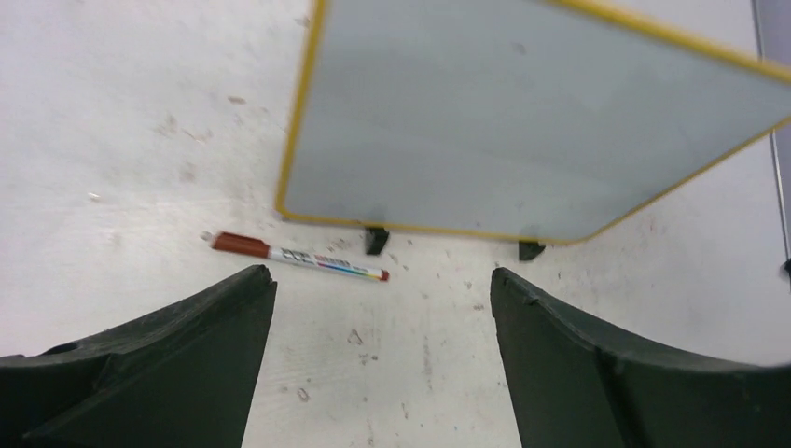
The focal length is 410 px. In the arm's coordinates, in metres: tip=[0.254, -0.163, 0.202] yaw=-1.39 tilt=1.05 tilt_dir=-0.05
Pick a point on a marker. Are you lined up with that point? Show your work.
Marker: at (234, 243)
Going straight down, the gripper lands at: (300, 276)
Gap right in the image ≈ -0.051 m
Gap up in the image ≈ 0.025 m
Image right, in the arm's axes = (cos(yaw), sin(yaw)) = (cos(-1.39), sin(-1.39)) = (0.180, -0.984)
Image up, in the arm's axes = (-sin(yaw), cos(yaw)) = (0.984, 0.180)
Move = gap right · image right + gap up · image up = -0.051 · (0.180, -0.984) + 0.025 · (0.984, 0.180) = (0.015, 0.055) m
New position = tip + move = (0.254, -0.163) + (0.015, 0.055) = (0.269, -0.108) m
Distance to move = √(0.015² + 0.055²) = 0.057 m
Lined up (within 0.02 m)? 0.057 ≥ 0.02, so no
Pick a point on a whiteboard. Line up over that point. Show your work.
Whiteboard: at (504, 119)
Going straight down, the gripper lands at: (300, 276)
Gap right in the image ≈ 0.090 m
Gap up in the image ≈ 0.091 m
Image right, in the arm's axes = (cos(yaw), sin(yaw)) = (cos(-1.39), sin(-1.39)) = (0.180, -0.984)
Image up, in the arm's axes = (-sin(yaw), cos(yaw)) = (0.984, 0.180)
Move = gap right · image right + gap up · image up = 0.090 · (0.180, -0.984) + 0.091 · (0.984, 0.180) = (0.106, -0.072) m
New position = tip + move = (0.254, -0.163) + (0.106, -0.072) = (0.360, -0.235) m
Distance to move = √(0.106² + (-0.072)²) = 0.128 m
Lined up already (within 0.02 m)? 0.128 ≥ 0.02, so no
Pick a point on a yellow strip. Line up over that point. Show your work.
Yellow strip: at (630, 21)
Going straight down, the gripper lands at: (300, 276)
Gap right in the image ≈ 0.111 m
Gap up in the image ≈ 0.116 m
Image right, in the arm's axes = (cos(yaw), sin(yaw)) = (cos(-1.39), sin(-1.39)) = (0.180, -0.984)
Image up, in the arm's axes = (-sin(yaw), cos(yaw)) = (0.984, 0.180)
Move = gap right · image right + gap up · image up = 0.111 · (0.180, -0.984) + 0.116 · (0.984, 0.180) = (0.134, -0.088) m
New position = tip + move = (0.254, -0.163) + (0.134, -0.088) = (0.388, -0.251) m
Distance to move = √(0.134² + (-0.088)²) = 0.160 m
Lined up already (within 0.02 m)? 0.160 ≥ 0.02, so no
